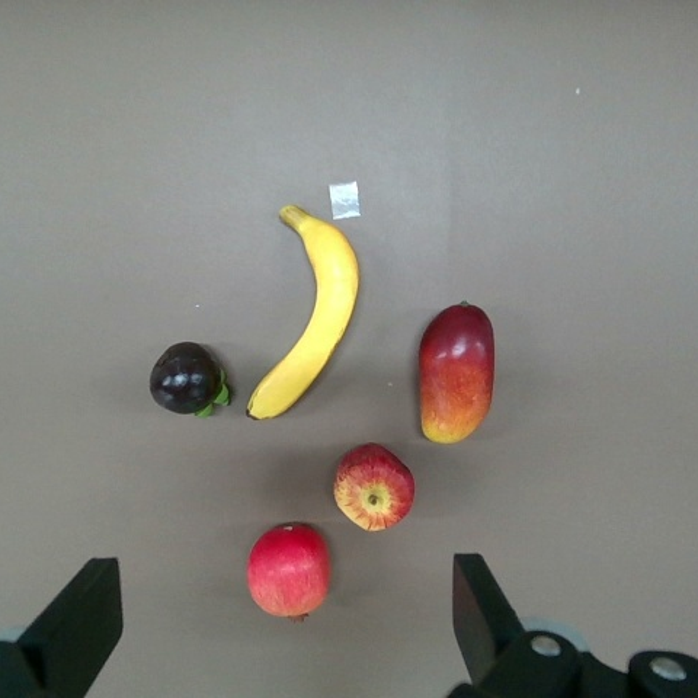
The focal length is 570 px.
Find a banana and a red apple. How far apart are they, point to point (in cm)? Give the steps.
Banana: at (332, 258), depth ≈ 46.9 cm
Red apple: at (374, 486), depth ≈ 47.3 cm
Gap across the image ≈ 19.4 cm
Depth gap = 47.3 − 46.9 = 0.4 cm
Total distance = √(gap across the image² + depth gap²) = √(19.4² + 0.4²) = 19.4 cm
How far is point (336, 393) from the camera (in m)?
0.520
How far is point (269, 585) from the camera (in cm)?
47.9
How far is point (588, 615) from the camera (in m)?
0.542
